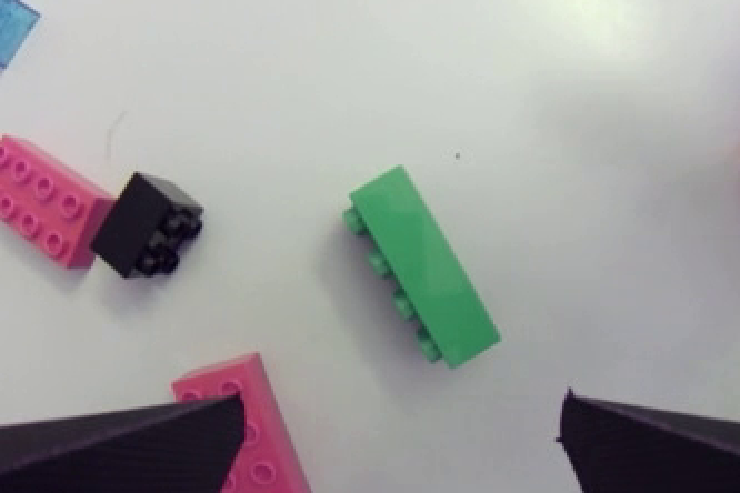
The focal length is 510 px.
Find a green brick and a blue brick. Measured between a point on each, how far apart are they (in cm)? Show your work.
Green brick: at (390, 216), depth ≈ 15.1 cm
Blue brick: at (1, 25), depth ≈ 15.3 cm
Difference in the image plane ≈ 20.1 cm
Depth difference = 15.3 - 15.1 = 0.2 cm
Straight-line distance = √(difference in the image plane² + depth difference²) = √(20.1² + 0.2²) = 20.1 cm
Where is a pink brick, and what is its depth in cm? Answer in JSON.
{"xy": [50, 203], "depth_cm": 15.9}
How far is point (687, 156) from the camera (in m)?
0.184
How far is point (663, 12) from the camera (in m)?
0.180
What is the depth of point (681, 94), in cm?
18.3
